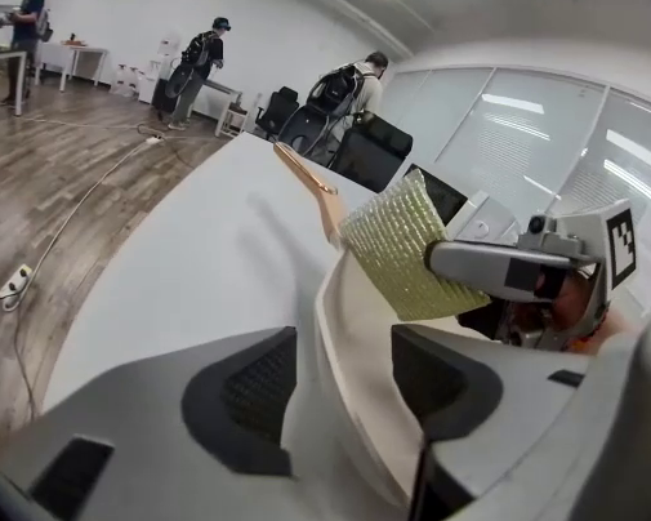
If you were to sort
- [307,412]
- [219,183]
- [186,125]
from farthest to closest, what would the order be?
[186,125] → [219,183] → [307,412]

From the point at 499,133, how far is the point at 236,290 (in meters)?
2.014

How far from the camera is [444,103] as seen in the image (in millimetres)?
1536

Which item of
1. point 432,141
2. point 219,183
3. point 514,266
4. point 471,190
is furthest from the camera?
point 432,141

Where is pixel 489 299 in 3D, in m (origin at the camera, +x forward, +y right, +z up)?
(0.109, 0.111, -0.031)

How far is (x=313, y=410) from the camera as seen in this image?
0.480 feet

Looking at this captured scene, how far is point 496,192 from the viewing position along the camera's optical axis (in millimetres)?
1056

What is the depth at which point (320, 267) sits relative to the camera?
289 mm

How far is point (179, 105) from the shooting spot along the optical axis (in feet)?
5.429

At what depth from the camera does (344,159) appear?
3.833 ft

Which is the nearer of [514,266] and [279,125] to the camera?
[514,266]

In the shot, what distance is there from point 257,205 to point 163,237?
169mm

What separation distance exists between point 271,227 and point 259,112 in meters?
3.255

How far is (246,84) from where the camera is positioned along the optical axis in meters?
2.314

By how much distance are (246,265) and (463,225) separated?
0.487 m

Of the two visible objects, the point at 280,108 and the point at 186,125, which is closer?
the point at 186,125

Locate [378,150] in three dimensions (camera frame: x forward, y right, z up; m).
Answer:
(1.121, 0.348, 0.724)

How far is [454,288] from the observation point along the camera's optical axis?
0.395ft

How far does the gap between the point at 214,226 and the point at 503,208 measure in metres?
0.575

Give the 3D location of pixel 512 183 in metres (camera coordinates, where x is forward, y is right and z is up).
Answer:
(0.952, 1.317, 0.496)

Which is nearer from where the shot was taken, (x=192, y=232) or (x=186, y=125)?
(x=192, y=232)

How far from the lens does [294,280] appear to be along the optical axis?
24.6 centimetres

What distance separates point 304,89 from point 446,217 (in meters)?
3.589
